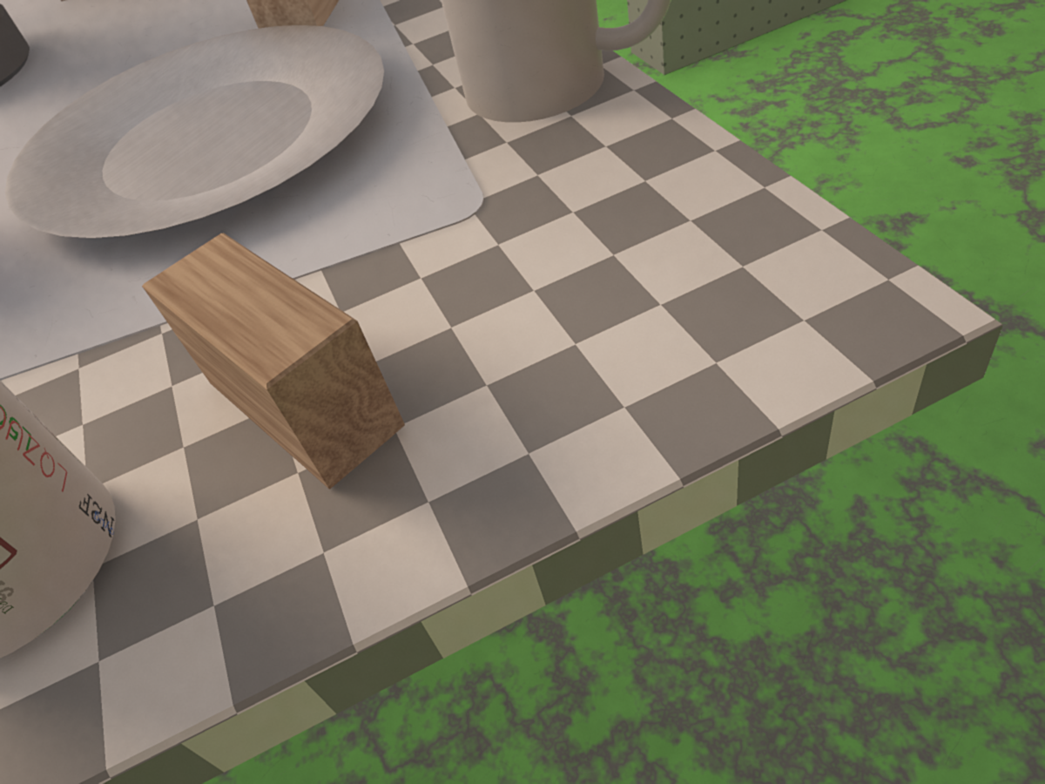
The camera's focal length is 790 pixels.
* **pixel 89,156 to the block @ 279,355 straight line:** 11.2 in
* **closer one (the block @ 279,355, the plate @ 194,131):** the block
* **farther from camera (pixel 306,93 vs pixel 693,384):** pixel 306,93
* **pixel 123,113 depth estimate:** 17.7 in
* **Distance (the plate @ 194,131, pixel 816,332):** 13.5 in
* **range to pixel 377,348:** 11.6 in
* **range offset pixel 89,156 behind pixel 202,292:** 6.8 in
